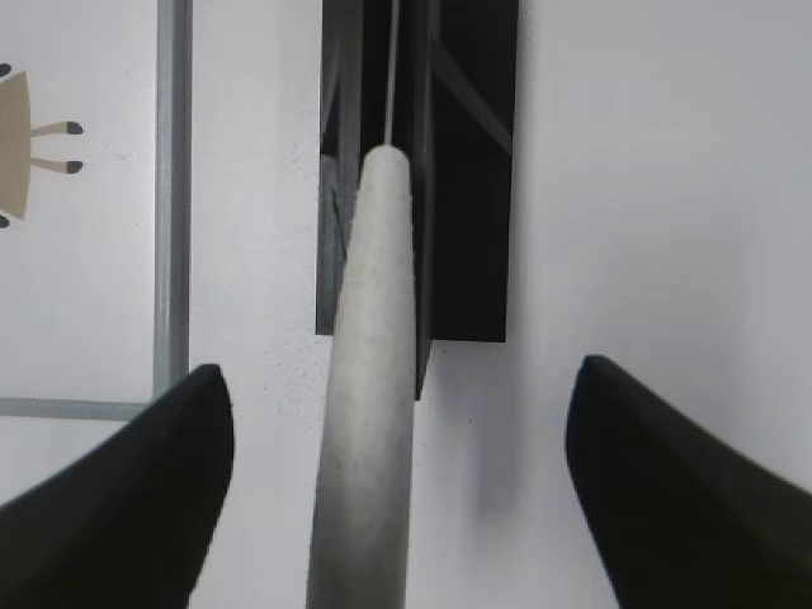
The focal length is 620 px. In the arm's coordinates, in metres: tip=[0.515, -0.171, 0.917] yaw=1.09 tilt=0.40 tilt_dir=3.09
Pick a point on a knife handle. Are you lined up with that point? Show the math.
Knife handle: at (371, 379)
Going straight down, the gripper lands at: (402, 412)
Error right in the picture ~ -0.005 m
Error up in the picture ~ 0.006 m
Picture right, in the arm's axes = (cos(yaw), sin(yaw)) = (cos(1.09), sin(1.09)) = (0.462, 0.887)
Picture up, in the arm's axes = (-sin(yaw), cos(yaw)) = (-0.887, 0.462)
Move = error right * picture right + error up * picture up = -0.005 * (0.462, 0.887) + 0.006 * (-0.887, 0.462) = (-0.008, -0.002) m
New position = tip + move = (0.515, -0.171) + (-0.008, -0.002) = (0.507, -0.173) m
Length of the move = sqrt((-0.008)**2 + (-0.002)**2) = 0.008 m
Lined up (within 0.02 m)? 0.008 < 0.02, so yes
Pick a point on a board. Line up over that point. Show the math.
Board: at (173, 254)
Going straight down, the gripper lands at: (402, 412)
Error right in the picture ~ -0.116 m
Error up in the picture ~ 0.028 m
Picture right, in the arm's axes = (cos(yaw), sin(yaw)) = (cos(1.09), sin(1.09)) = (0.462, 0.887)
Picture up, in the arm's axes = (-sin(yaw), cos(yaw)) = (-0.887, 0.462)
Move = error right * picture right + error up * picture up = -0.116 * (0.462, 0.887) + 0.028 * (-0.887, 0.462) = (-0.078, -0.090) m
New position = tip + move = (0.515, -0.171) + (-0.078, -0.090) = (0.437, -0.261) m
Length of the move = sqrt((-0.078)**2 + (-0.090)**2) = 0.119 m
Lined up to begin with (within 0.02 m)? 0.119 >= 0.02, so no
